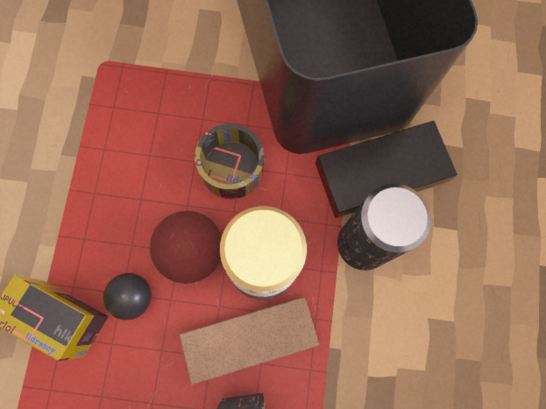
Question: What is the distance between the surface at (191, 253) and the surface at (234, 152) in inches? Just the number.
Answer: 5.1

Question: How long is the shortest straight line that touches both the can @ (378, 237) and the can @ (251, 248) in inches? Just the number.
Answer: 1.7

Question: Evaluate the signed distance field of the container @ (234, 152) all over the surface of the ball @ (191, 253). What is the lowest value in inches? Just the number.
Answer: 1.1

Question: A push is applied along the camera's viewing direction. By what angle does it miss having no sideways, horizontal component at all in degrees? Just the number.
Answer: 13

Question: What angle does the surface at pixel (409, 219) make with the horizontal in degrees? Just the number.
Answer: 0

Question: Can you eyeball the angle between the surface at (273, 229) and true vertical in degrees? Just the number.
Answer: 90

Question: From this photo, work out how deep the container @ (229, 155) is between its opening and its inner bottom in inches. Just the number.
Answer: 1.4

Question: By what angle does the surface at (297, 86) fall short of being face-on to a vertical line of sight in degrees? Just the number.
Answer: 90

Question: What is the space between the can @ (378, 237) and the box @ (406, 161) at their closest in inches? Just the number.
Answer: 0.3

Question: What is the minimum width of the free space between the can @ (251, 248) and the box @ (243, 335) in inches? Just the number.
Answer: 0.3

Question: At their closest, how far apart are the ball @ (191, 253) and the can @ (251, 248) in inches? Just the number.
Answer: 0.2

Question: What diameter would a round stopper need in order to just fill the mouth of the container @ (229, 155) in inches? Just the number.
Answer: 2.2

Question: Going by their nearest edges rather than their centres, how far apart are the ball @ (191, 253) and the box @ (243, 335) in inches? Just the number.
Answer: 1.6

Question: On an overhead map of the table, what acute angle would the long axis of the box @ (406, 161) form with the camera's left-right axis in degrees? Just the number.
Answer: 18

